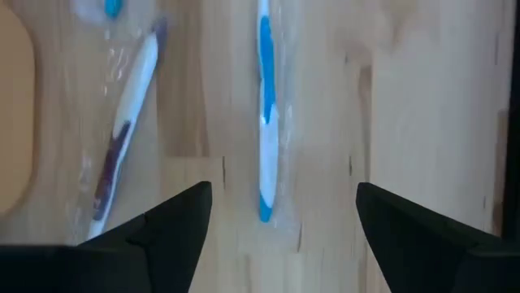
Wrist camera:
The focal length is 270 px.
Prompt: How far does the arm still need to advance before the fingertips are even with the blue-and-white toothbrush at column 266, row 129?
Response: About 6 cm along the axis.

